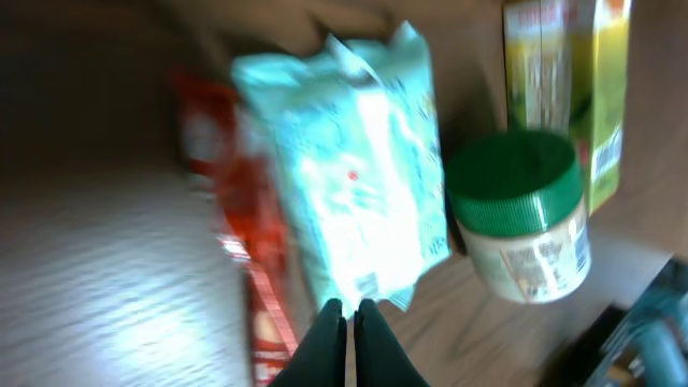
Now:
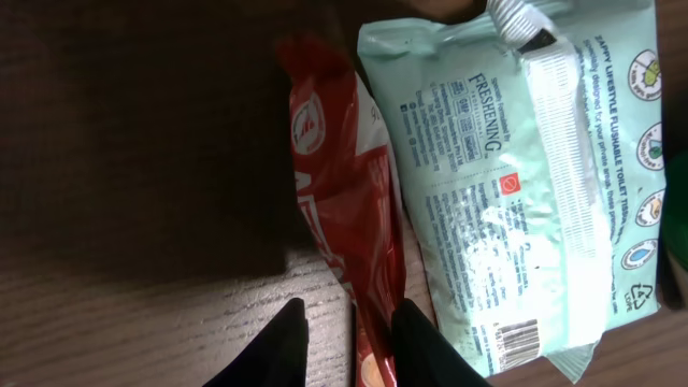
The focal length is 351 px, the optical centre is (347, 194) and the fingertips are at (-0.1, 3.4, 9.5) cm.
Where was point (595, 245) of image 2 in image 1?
[407, 215]
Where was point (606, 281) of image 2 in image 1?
[416, 237]
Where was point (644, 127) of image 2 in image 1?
[428, 137]
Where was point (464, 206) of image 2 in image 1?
[322, 193]
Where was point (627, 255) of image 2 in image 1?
[427, 219]
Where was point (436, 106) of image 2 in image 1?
[299, 122]
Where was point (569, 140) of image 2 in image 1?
[386, 146]
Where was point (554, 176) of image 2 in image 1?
[379, 170]
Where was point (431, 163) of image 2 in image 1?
[297, 163]
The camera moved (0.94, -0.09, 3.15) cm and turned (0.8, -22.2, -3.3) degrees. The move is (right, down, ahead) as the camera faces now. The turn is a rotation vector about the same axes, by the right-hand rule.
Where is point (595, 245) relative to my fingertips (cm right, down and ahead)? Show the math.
Same point in image 1: (407, 215)
Lens distortion: small, but the parallax is too slight for a reliable depth
Estimated depth: about 10.2 cm
Right of the camera = (x - centre x) * depth / focal length = (595 - 347) * 10.2 / 351 = 7.2 cm
Down from the camera = (y - centre y) * depth / focal length = (245 - 194) * 10.2 / 351 = 1.5 cm
From the fingertips = (right, down, depth) - fingertips = (7.2, 1.5, 10.2) - (-0.1, 3.4, 9.5) = (7.3, -1.9, 0.7) cm
Between the fingers? no
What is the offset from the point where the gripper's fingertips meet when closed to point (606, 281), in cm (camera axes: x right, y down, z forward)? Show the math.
Same point in image 1: (416, 237)
Lens distortion: small, but the parallax is too slight for a reliable depth
Estimated depth: about 10.8 cm
Right of the camera = (x - centre x) * depth / focal length = (606 - 347) * 10.8 / 351 = 8.0 cm
Down from the camera = (y - centre y) * depth / focal length = (281 - 194) * 10.8 / 351 = 2.7 cm
From the fingertips = (right, down, depth) - fingertips = (8.0, 2.7, 10.8) - (-0.1, 3.4, 9.5) = (8.1, -0.7, 1.3) cm
Between the fingers? no
